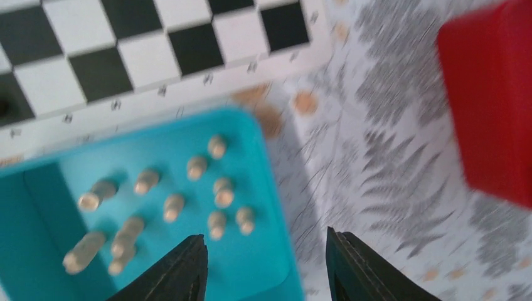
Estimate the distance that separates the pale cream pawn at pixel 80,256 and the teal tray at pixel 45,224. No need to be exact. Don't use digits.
Five centimetres

